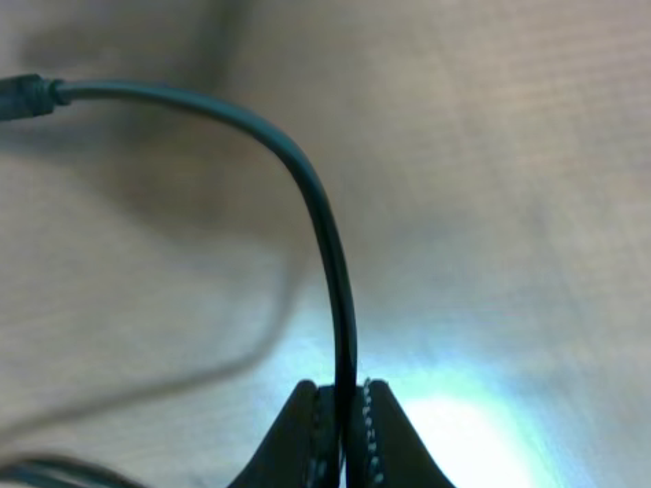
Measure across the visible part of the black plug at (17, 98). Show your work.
True size ≈ 1.3 cm
Edge pixels: (14, 77), (21, 118)
Size in pixels = sqrt((21 - 14)^2 + (118 - 77)^2) = 42 px
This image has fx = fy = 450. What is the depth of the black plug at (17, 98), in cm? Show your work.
Distance from the camera = focal length * true size / size in pixels = 450 * 1.3 / 42 = 13.9 cm
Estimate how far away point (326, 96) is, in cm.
16.0
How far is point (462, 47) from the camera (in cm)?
16.2
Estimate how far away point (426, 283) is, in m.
0.175
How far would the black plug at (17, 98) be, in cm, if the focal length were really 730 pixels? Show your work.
Distance from the camera = focal length * true size / size in pixels = 730 * 1.3 / 42 = 22.6 cm
